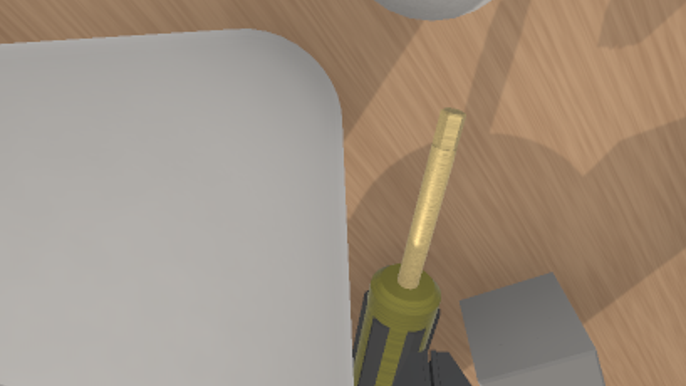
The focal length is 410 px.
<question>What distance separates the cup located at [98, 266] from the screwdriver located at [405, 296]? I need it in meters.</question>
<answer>0.115 m</answer>
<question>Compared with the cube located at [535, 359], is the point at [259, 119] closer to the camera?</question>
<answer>yes</answer>
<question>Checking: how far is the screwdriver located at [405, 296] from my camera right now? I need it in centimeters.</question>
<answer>12.7 cm</answer>
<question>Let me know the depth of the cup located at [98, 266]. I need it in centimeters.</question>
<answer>2.1 cm</answer>
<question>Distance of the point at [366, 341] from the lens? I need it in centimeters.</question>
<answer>13.9 cm</answer>
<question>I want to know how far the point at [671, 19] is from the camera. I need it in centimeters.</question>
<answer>9.9 cm</answer>
